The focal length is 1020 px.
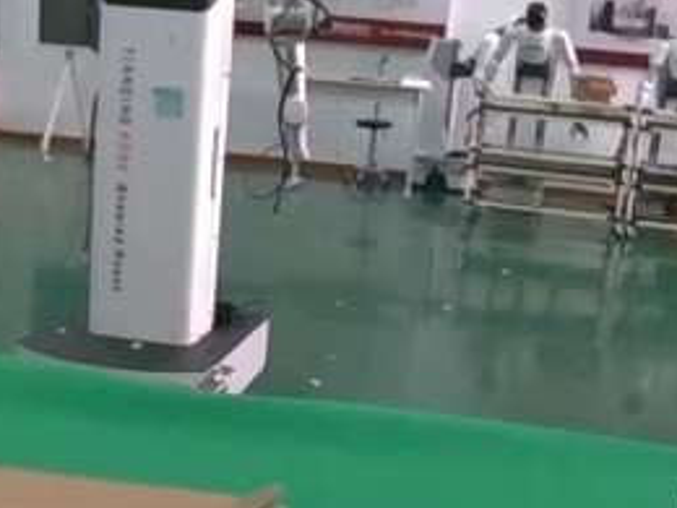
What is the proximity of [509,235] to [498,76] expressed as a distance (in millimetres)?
1392

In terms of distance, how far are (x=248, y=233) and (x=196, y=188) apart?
268.2 cm

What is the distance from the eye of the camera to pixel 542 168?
21.102ft

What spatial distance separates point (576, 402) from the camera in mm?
3295

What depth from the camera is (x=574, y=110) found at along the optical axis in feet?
20.617

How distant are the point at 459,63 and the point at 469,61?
0.107 meters

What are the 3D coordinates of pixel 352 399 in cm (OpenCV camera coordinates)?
(4.3, 45.5, 314.7)

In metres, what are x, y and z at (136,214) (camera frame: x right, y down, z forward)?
(-0.502, -0.094, 2.547)

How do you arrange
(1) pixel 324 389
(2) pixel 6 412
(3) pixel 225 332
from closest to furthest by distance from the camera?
(2) pixel 6 412 < (3) pixel 225 332 < (1) pixel 324 389

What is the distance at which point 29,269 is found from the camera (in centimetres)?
436.6

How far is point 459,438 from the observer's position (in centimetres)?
76.2

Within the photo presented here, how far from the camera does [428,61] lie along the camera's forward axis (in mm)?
6886

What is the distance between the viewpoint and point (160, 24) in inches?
97.79

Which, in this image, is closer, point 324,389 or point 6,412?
point 6,412

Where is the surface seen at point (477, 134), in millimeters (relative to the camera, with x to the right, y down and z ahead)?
(855, -728, 6393)

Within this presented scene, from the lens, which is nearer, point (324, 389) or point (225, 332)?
point (225, 332)

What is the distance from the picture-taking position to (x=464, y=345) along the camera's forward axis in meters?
3.775

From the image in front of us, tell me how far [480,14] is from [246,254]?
289.4cm

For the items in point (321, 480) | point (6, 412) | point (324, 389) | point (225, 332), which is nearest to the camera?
point (321, 480)

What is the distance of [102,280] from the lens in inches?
101.81

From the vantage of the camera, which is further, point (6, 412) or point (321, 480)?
point (6, 412)

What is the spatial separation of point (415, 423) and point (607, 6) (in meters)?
6.383

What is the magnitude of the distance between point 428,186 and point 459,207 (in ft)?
1.407
